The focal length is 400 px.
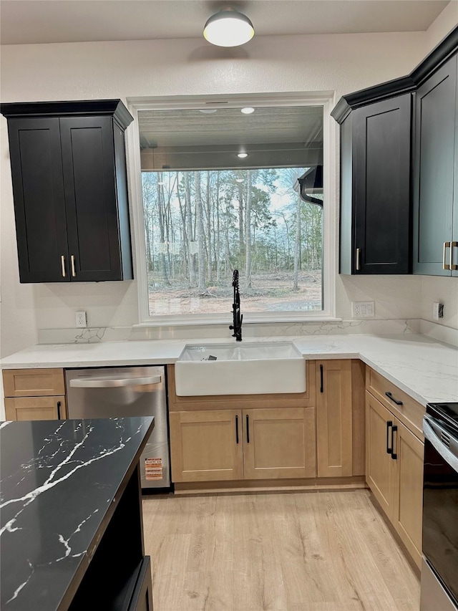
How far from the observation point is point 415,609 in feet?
5.41

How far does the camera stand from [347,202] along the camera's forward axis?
267cm

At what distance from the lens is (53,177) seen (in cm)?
254

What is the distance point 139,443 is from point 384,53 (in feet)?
9.81

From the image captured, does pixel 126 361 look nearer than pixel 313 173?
Yes

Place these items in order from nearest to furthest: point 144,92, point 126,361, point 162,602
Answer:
point 162,602 < point 126,361 < point 144,92

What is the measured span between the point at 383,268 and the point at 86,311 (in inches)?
81.8

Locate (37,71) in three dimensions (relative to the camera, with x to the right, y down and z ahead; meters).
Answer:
(-1.33, -1.62, 2.77)

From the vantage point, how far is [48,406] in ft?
7.89

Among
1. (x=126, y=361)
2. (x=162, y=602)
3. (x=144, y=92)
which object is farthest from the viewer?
(x=144, y=92)

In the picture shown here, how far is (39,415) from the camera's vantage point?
2.41 metres

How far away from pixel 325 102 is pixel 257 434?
2335mm

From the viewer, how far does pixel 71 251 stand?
2.58 m

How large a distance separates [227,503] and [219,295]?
1.42 meters

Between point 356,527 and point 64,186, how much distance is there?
8.68ft

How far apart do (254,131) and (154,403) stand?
2.05m

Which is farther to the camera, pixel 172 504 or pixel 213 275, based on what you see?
pixel 213 275

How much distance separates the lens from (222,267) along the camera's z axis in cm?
303

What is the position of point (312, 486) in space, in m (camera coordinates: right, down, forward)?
(0.53, 1.15, 2.53)

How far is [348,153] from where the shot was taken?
2.64m

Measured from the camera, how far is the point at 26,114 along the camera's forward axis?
97.6 inches

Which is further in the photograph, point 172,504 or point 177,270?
point 177,270

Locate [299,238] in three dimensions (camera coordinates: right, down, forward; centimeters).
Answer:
(53, -51, 300)
